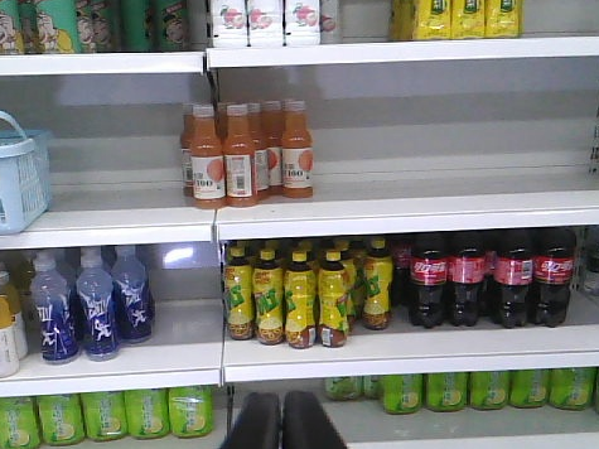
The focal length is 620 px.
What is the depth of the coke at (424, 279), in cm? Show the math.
Actual size ~ 7.5 cm
Edges: (410, 279), (445, 280)
Size in pixels = sqrt((445 - 410)**2 + (280 - 279)**2) = 35 px
Depth = focal length * actual size / size in pixels = 620 * 7.5 / 35 = 132.9 cm
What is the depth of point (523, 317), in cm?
136.7
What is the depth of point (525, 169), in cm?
148.2
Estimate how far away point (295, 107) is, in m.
1.271
